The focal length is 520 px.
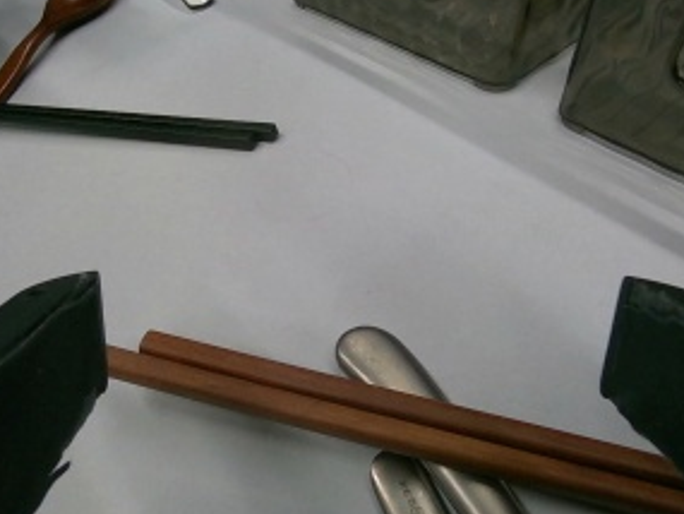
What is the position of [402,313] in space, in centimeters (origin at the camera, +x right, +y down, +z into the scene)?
(1.8, 1.7, 16.1)

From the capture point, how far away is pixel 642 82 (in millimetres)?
178

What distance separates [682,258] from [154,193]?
185 millimetres

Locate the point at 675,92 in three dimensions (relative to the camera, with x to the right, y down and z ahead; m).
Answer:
(0.104, -0.052, 0.171)

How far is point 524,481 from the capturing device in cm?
12.2

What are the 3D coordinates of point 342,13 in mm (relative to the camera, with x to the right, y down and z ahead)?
(0, -127, 270)

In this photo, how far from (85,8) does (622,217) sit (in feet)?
1.030

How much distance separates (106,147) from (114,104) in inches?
1.41

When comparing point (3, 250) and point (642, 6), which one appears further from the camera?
point (3, 250)

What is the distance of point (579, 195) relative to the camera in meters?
0.185

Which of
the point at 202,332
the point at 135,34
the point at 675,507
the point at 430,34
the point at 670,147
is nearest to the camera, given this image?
the point at 675,507

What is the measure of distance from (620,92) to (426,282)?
9.6 centimetres

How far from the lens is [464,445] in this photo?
4.89 inches

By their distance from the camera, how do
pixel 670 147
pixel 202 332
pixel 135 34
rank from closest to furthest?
pixel 202 332 → pixel 670 147 → pixel 135 34

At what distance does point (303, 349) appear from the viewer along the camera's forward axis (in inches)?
6.10

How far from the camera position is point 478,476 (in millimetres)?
126

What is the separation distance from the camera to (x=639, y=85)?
17.9cm

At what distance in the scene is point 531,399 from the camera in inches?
5.53

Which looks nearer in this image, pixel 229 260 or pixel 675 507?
pixel 675 507

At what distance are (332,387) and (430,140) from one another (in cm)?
11.9

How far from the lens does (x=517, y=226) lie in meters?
0.178

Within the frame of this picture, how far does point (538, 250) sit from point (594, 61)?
7.2cm

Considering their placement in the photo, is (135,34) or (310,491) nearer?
(310,491)
